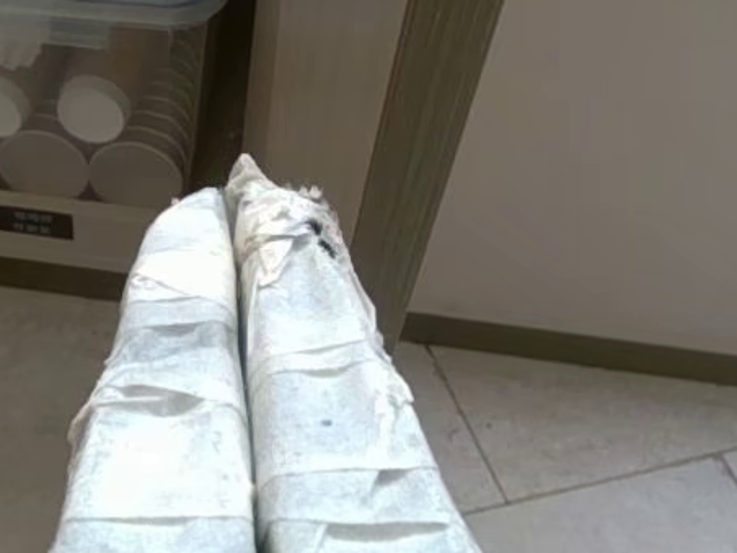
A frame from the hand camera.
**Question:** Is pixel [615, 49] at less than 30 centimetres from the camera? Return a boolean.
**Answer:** false

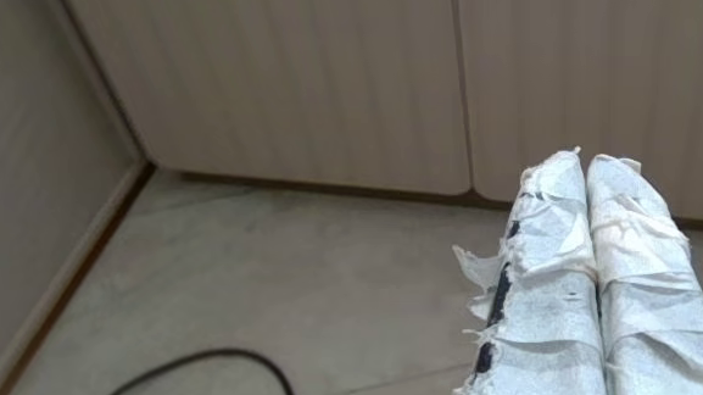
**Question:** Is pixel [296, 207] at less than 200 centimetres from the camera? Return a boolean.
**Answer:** true

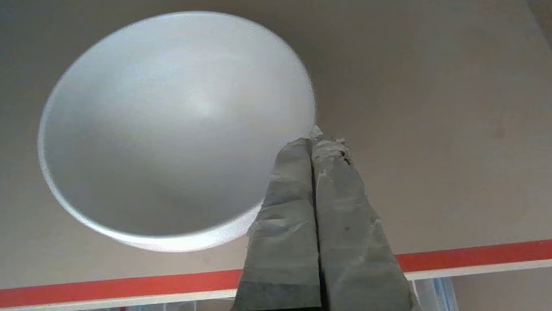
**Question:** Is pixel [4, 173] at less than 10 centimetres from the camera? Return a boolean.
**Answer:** false

